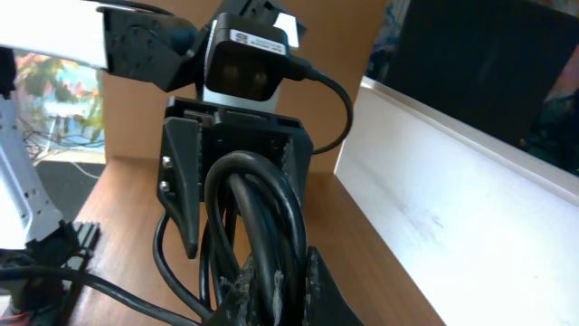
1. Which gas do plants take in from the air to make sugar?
Carbon dioxide
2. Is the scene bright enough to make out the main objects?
Yes, the scene is lit well enough to make out the main objects clearly.
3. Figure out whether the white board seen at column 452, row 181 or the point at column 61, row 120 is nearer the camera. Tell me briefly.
The white board seen at column 452, row 181, I think.
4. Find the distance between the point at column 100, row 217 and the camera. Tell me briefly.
I'd say 69.9 cm.
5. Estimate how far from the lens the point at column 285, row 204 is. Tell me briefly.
Close to 8.7 cm.
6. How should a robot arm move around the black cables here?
Slowly, without snagging or pulling them
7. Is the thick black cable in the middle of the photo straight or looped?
Looped
